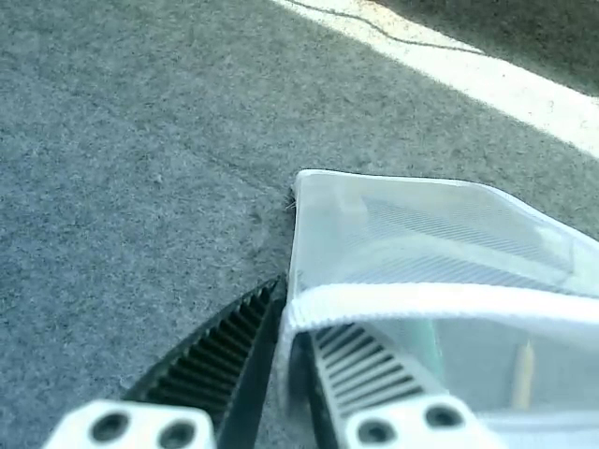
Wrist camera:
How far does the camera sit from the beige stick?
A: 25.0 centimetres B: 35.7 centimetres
A
